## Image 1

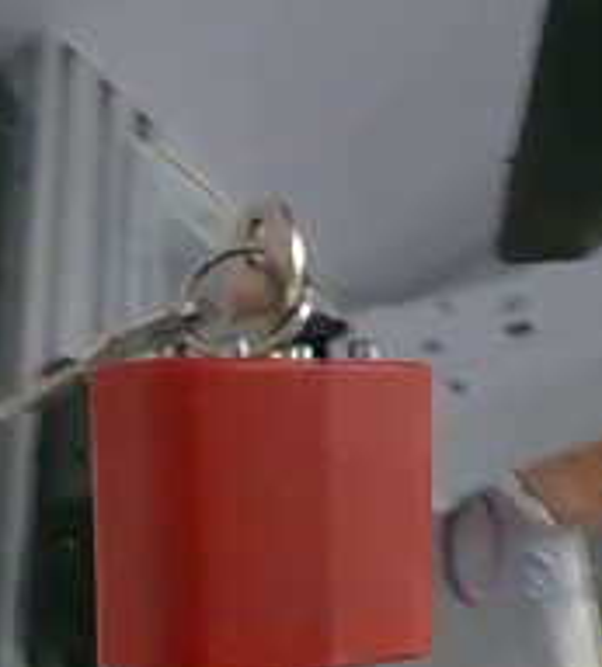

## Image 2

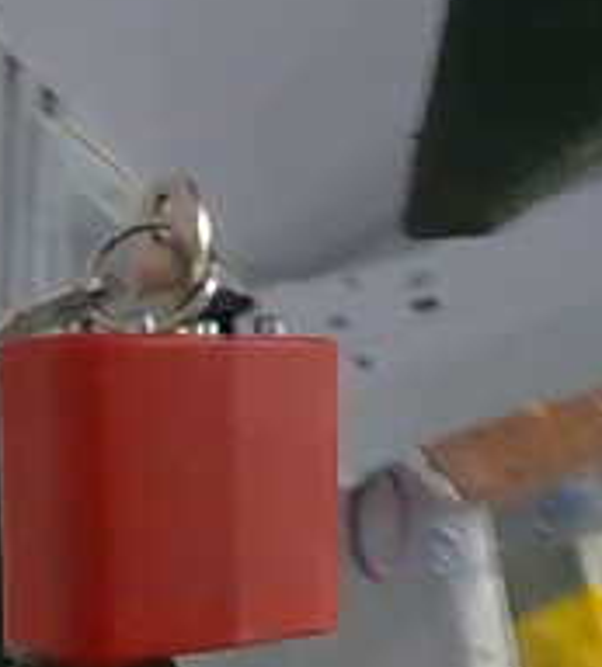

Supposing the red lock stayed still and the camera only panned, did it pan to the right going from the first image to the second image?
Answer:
yes
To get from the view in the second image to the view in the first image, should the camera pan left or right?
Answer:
left
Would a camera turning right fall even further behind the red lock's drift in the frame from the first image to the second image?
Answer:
yes
